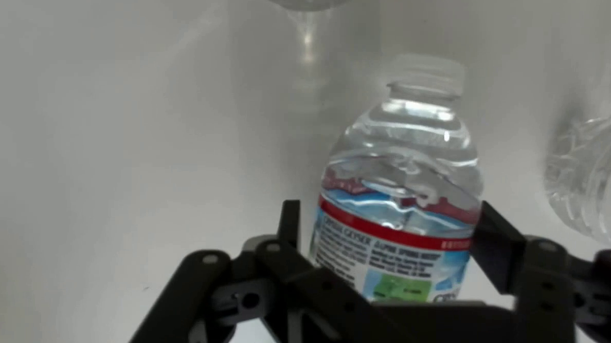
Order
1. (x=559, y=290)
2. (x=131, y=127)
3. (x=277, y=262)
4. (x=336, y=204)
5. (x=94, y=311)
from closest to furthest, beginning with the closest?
(x=559, y=290) < (x=277, y=262) < (x=336, y=204) < (x=131, y=127) < (x=94, y=311)

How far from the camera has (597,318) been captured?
0.368 ft

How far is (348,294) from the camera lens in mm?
90

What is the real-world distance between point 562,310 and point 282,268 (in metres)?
0.068

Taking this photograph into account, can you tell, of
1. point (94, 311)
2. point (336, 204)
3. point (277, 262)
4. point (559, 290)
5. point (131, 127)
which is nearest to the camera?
point (559, 290)

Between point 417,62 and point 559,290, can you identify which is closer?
point 559,290

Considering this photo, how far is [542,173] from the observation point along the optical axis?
0.194m

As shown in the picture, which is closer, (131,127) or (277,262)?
(277,262)

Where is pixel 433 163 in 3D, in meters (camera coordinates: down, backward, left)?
(-0.003, -0.122, -0.042)

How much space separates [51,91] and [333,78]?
11.9 centimetres

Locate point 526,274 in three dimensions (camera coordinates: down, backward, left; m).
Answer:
(0.027, -0.095, -0.057)

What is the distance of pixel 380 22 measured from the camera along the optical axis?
16.7cm

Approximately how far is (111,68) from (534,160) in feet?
0.673

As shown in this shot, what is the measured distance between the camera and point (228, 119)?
0.171 meters

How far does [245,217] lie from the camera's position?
0.604 feet

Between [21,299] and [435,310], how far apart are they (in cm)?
19.1

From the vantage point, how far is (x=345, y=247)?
0.451 feet

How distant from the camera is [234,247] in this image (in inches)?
7.38

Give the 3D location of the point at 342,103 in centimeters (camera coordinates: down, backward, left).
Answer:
(-3.2, -17.4, -1.7)

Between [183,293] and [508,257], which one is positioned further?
[508,257]

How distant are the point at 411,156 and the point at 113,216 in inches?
5.38

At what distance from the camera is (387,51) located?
171mm

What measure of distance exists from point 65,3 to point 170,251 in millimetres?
114
